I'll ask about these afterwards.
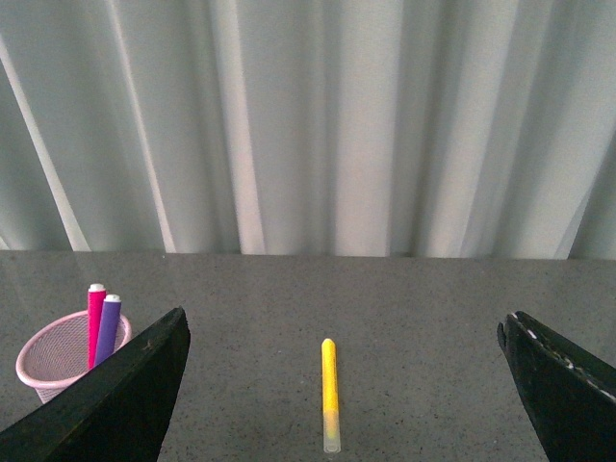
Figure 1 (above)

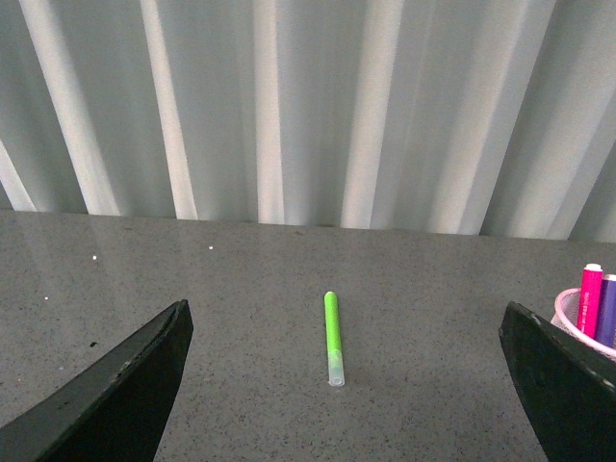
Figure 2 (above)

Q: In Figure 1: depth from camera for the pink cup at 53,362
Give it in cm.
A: 35.7cm
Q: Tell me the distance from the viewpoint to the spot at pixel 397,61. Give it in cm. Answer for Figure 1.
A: 49.5cm
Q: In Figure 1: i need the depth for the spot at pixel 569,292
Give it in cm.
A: 55.5cm
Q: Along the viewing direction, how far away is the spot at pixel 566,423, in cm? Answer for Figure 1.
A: 7.7cm
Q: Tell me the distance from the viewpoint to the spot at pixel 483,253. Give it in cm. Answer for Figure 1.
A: 67.0cm
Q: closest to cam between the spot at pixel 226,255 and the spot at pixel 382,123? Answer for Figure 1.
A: the spot at pixel 382,123
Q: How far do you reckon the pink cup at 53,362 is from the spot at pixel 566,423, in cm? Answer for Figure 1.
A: 41.3cm
